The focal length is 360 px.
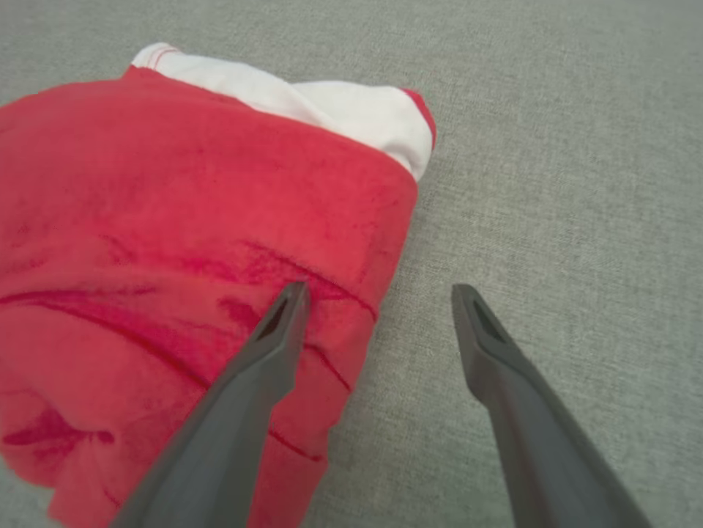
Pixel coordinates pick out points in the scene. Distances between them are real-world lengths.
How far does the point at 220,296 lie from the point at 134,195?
0.04 metres

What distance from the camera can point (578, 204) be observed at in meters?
0.14

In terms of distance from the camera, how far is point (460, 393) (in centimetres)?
12.3

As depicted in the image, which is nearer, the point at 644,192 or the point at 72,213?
the point at 72,213

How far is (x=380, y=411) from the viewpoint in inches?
4.86

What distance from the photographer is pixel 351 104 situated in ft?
0.39

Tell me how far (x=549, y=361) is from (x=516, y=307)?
0.070ft

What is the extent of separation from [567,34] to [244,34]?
0.18 metres

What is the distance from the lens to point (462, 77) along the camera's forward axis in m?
0.18

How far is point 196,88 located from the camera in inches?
5.20

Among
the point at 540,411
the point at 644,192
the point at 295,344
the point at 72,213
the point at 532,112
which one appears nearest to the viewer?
the point at 540,411

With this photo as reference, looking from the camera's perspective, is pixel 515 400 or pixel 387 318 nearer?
pixel 515 400

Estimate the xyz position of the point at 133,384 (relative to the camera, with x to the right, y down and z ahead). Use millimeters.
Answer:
(-57, 32, 96)

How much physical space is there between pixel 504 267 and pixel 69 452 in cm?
15.0

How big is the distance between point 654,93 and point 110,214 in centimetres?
24.2

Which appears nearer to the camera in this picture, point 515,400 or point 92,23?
point 515,400

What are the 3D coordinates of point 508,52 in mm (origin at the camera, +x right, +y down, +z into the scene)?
(83, -112, 185)

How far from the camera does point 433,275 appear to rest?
13.8cm

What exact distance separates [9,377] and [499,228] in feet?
0.56

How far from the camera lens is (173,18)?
21.5 cm

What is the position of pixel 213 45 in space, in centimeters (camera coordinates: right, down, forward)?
(-7.7, -12.2, 20.0)

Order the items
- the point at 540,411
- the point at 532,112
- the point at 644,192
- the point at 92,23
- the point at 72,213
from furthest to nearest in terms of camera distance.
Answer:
the point at 92,23 → the point at 532,112 → the point at 644,192 → the point at 72,213 → the point at 540,411

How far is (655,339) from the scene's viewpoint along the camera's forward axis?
0.12 m
